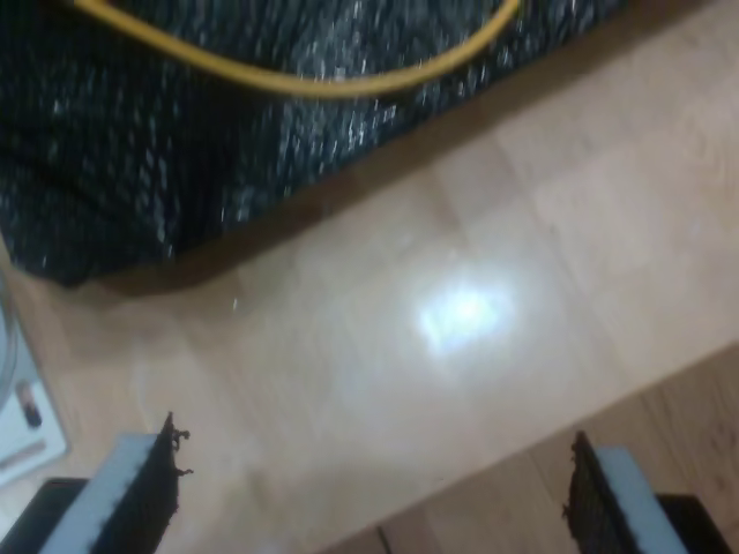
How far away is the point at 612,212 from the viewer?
414 millimetres

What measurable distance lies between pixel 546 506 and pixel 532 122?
0.730 ft

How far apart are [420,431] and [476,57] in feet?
0.69

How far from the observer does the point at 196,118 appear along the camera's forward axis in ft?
1.20

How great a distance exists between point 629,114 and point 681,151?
0.04 metres

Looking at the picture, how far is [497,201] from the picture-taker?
16.48 inches

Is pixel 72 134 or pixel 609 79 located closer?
pixel 72 134

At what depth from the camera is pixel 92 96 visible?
1.213 ft

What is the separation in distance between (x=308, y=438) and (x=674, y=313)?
22.5 centimetres

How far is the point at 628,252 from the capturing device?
41.1 centimetres

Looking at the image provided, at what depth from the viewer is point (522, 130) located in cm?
42.2

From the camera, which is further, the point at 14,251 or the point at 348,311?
the point at 348,311

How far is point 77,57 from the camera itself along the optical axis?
37.2 cm

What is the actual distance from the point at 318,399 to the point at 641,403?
0.593 ft

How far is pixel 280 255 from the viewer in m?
0.43

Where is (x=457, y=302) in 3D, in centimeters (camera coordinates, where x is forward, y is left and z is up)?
(41.6, -4.7, -1.7)

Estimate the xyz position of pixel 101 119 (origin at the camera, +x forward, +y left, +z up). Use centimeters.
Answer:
(36.8, 14.4, 8.1)

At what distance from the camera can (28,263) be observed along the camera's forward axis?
36.7 centimetres

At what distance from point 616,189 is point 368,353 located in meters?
0.17

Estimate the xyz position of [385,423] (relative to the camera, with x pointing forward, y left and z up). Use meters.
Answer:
(0.413, -0.004, -0.087)

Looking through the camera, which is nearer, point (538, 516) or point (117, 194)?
point (117, 194)
